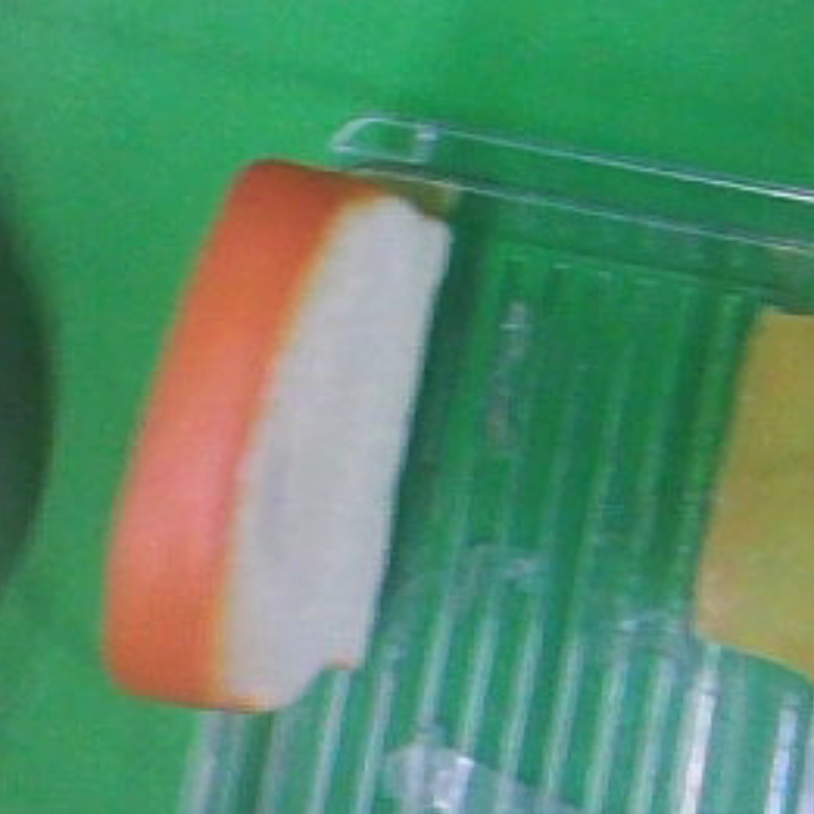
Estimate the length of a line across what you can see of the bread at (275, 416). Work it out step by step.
True size ≈ 9.4 cm
Opposite edges: (216, 710), (325, 172)
Size in pixels = √((325 - 216)² + (710 - 172)²) = 549 px
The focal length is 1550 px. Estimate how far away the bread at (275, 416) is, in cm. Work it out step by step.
Distance from the camera = focal length × true size / size in pixels = 1550 × 9.4 / 549 = 26.5 cm
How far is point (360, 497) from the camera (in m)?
0.33
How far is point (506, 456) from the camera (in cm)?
38.6
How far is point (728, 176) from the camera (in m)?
0.39
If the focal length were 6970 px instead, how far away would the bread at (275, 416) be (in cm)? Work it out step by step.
Distance from the camera = focal length × true size / size in pixels = 6970 × 9.4 / 549 = 119.3 cm
